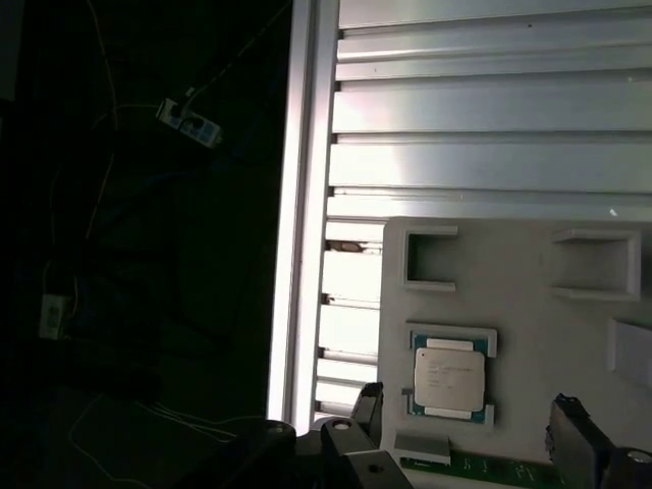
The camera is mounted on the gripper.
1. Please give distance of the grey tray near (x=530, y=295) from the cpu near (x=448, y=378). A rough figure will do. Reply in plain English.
The grey tray near (x=530, y=295) and the cpu near (x=448, y=378) are 7 cm apart.
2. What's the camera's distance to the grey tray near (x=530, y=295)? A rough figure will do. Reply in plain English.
Looking through the camera, the grey tray near (x=530, y=295) is about 25 cm away.
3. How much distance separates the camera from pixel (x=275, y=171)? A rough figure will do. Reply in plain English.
From where the picture was taken, pixel (x=275, y=171) is about 112 cm away.
